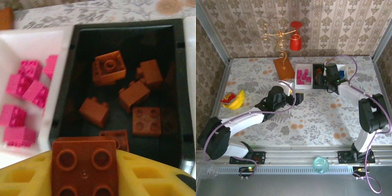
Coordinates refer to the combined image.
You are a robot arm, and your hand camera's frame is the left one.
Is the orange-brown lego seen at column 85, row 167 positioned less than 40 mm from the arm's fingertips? Yes.
